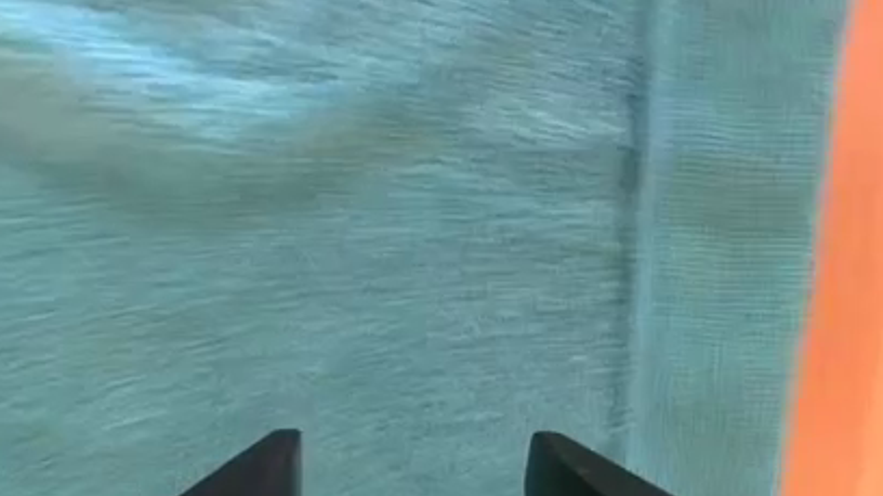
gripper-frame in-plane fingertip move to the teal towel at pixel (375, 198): Left: 0.5 cm; up: 3.0 cm.
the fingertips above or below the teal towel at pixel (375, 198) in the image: Below.
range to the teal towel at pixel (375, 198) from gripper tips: 8.3 cm.
